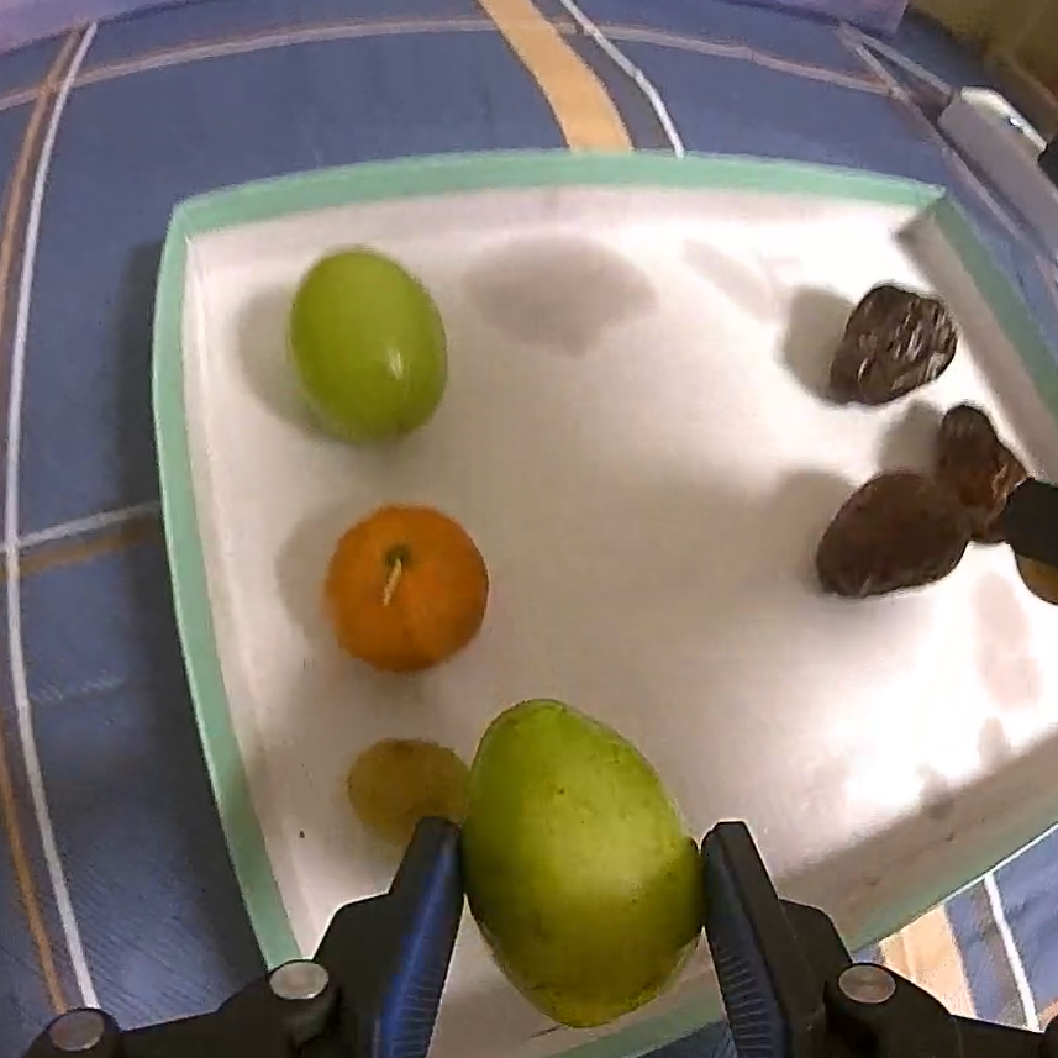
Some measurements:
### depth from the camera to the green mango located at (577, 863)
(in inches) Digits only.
4.0

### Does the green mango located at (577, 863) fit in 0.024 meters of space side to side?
no

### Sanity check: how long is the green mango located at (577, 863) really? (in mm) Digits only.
50

